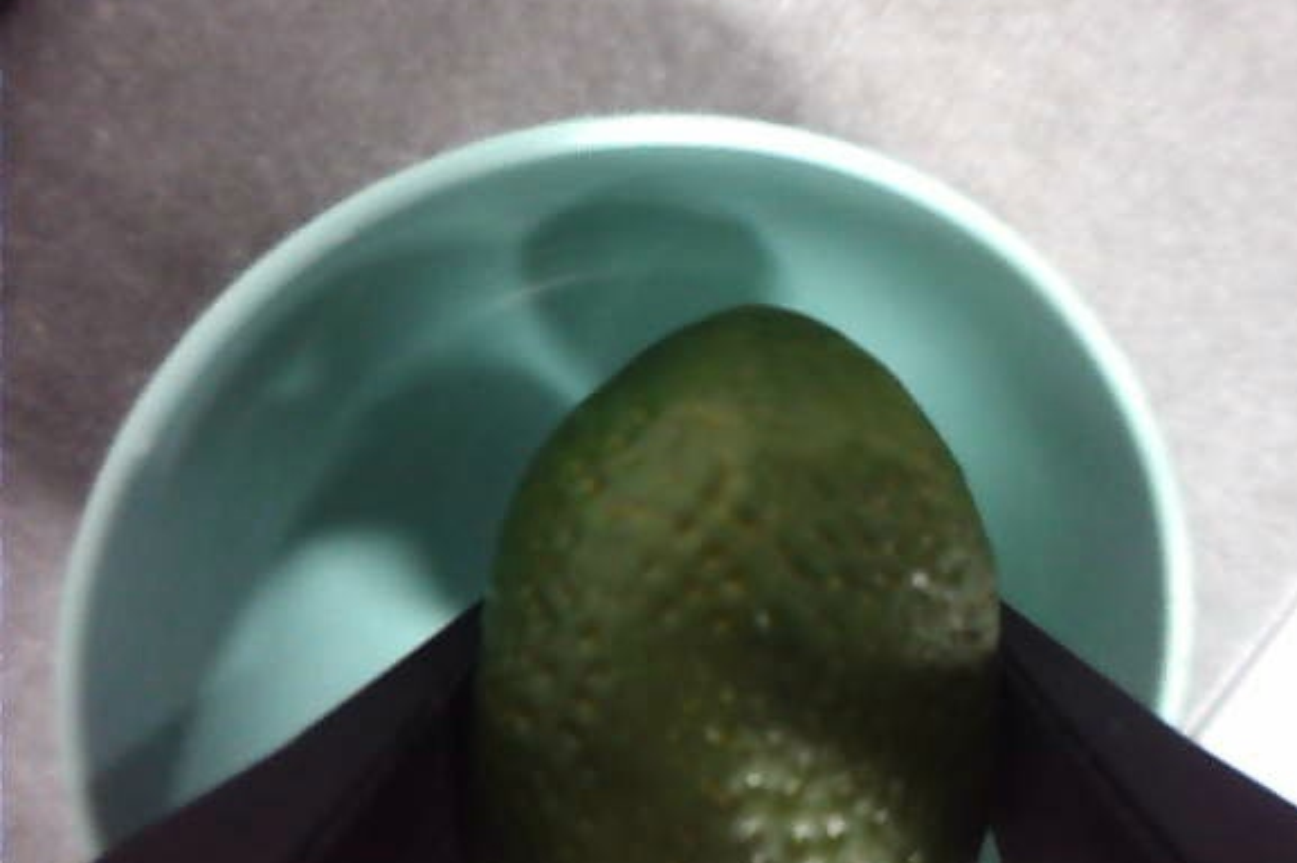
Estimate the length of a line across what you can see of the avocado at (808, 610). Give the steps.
Physical span ~ 4.7 cm
Endpoints: (486, 610), (996, 610)
Apparent span = 996 - 486 = 510 px
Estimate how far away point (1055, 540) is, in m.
0.14
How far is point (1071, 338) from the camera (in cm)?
11.9
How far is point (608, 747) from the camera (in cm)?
8.0
